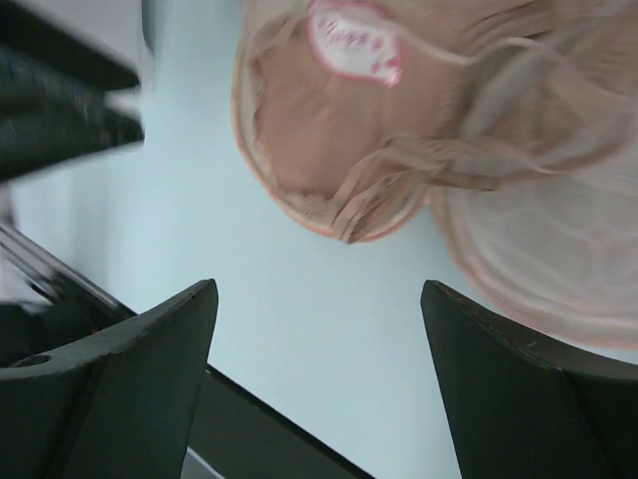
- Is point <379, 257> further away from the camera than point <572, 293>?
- Yes.
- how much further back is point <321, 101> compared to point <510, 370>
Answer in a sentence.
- In this image, point <321, 101> is behind point <510, 370> by roughly 18.1 centimetres.
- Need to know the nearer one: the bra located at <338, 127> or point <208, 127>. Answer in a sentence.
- Comparing the bra located at <338, 127> and point <208, 127>, the smaller distance from the camera belongs to the bra located at <338, 127>.
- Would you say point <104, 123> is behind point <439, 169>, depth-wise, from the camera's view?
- No.
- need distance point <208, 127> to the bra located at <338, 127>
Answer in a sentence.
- Point <208, 127> and the bra located at <338, 127> sit about 15.3 centimetres from each other.
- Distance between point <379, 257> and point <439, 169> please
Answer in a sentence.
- The direct distance between point <379, 257> and point <439, 169> works out to 8.7 centimetres.
